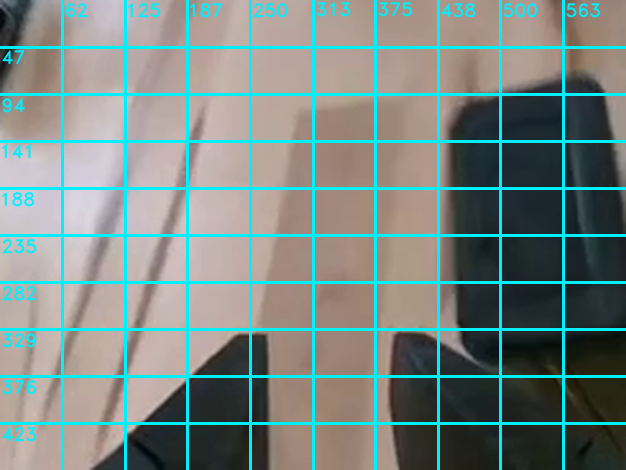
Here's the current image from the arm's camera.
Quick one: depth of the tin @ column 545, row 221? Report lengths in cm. 15.8 centimeters
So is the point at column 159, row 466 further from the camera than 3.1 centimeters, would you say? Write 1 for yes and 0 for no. 1
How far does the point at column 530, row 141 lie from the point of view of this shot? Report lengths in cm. 16.7 centimeters
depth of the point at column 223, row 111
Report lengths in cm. 34.2 centimeters
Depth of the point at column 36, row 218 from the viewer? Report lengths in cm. 36.8 centimeters
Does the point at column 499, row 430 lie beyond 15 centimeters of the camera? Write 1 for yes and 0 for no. 0
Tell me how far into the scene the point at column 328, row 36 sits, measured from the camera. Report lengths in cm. 33.3 centimeters
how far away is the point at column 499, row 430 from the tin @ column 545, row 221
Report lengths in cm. 8.7 centimeters
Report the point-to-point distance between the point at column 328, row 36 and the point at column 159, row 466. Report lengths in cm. 28.3 centimeters
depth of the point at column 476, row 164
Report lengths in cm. 17.0 centimeters
